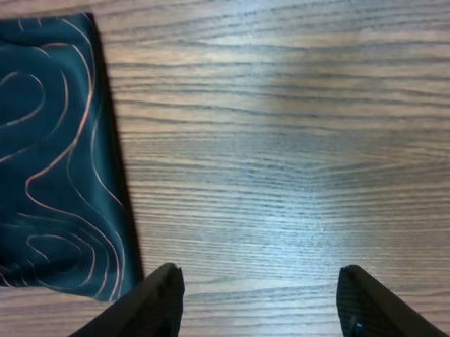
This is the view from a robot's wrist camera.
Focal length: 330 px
The gap between the jaw tips and the fabric @ 35,224 is about 0.219 m.
